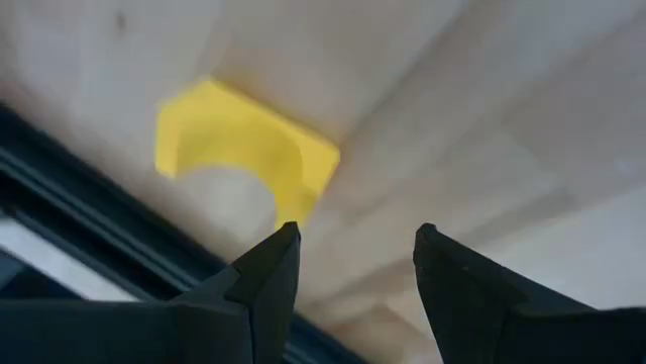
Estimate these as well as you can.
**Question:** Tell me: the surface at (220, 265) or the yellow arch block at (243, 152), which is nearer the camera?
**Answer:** The yellow arch block at (243, 152).

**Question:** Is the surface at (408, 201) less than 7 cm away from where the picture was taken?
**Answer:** No.

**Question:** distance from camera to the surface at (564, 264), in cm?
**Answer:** 12.3 cm.

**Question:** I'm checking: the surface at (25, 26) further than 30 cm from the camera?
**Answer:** No.

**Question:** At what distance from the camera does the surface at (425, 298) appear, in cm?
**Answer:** 9.3 cm.

